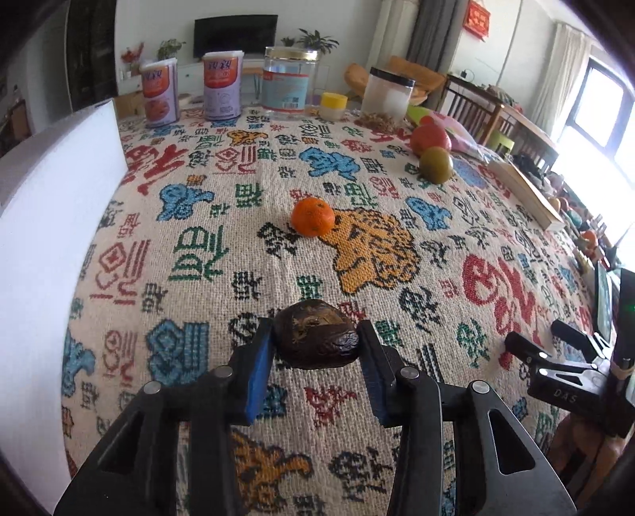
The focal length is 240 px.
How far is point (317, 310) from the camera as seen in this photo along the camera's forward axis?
0.108 metres

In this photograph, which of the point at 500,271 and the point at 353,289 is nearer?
the point at 353,289

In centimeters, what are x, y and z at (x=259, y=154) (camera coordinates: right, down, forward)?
(-6.6, -12.9, 26.7)

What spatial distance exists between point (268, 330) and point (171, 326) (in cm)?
7.9

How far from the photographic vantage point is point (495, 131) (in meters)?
1.324

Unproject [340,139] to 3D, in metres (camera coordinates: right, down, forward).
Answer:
(0.039, -0.185, 0.333)

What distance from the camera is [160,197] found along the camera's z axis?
202 mm

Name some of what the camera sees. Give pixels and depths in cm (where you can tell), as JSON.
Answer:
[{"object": "white box", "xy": [52, 222]}, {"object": "patterned tablecloth", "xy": [206, 246], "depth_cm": 17.6}]

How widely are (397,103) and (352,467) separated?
483 mm

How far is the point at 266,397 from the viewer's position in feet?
0.390

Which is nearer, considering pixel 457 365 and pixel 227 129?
pixel 457 365

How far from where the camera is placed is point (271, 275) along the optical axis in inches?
6.59

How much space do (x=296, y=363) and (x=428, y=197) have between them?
0.257 metres

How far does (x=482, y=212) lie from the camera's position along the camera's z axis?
0.283 meters

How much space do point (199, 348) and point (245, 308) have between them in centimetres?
4.0

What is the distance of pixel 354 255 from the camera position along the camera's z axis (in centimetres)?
19.0

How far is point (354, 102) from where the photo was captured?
1794 mm

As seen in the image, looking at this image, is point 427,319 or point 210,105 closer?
point 427,319
